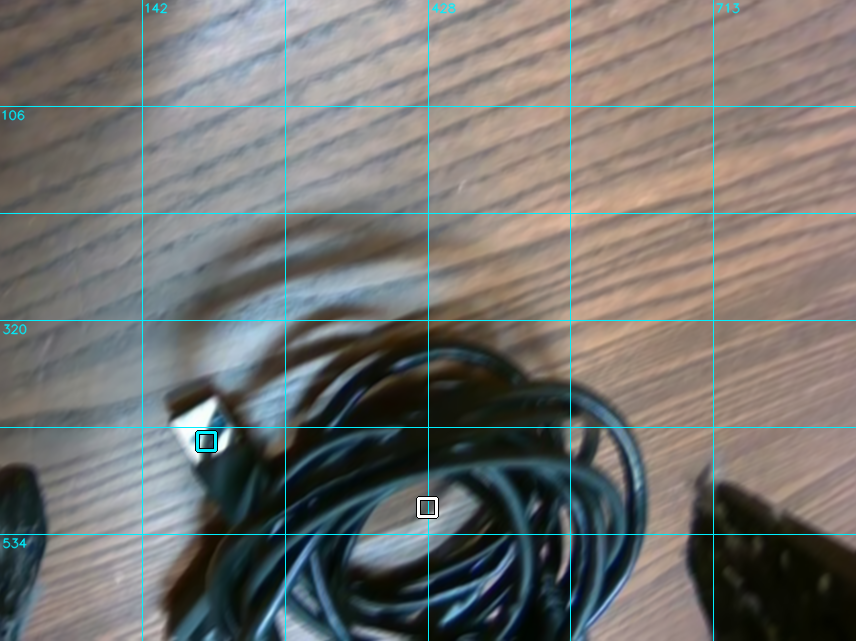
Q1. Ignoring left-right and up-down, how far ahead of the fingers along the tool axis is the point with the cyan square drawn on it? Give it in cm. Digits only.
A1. 4.9

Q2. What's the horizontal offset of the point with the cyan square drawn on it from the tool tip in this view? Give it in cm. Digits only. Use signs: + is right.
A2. -3.9

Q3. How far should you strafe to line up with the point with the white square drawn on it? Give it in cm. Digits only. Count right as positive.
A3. 1.6

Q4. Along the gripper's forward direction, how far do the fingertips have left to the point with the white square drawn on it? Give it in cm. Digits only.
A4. 7.8

